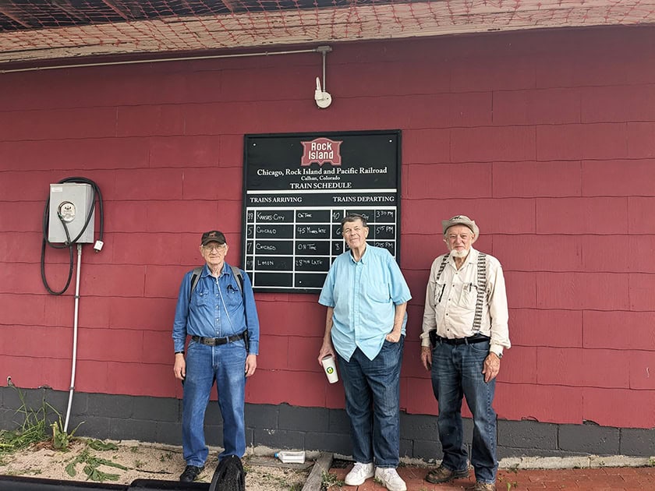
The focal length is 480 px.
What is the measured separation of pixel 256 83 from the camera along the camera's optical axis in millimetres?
3564

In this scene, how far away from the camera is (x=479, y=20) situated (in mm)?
3109

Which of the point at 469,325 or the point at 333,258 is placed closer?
the point at 469,325

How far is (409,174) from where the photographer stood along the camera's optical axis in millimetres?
3344

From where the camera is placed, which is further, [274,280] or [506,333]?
[274,280]

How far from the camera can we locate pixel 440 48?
3.37 meters

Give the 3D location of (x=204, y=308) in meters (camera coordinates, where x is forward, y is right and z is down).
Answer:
(3.07, -0.79, 0.40)

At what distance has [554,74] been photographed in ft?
10.6

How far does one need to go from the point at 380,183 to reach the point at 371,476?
6.33ft

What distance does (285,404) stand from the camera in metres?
3.43

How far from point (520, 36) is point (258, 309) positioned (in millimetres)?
2643

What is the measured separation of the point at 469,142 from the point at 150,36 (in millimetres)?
2370

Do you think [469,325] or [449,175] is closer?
[469,325]

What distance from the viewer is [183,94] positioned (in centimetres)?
366

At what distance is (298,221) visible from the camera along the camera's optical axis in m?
3.44

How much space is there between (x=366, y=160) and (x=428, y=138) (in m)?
0.45

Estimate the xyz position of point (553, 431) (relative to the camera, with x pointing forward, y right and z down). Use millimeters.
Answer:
(3135, 1478, 1218)

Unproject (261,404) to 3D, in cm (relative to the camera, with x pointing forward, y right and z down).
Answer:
(346, -48, 115)

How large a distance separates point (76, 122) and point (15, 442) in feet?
8.08

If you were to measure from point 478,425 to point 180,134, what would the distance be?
2.88m

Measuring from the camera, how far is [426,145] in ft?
11.0
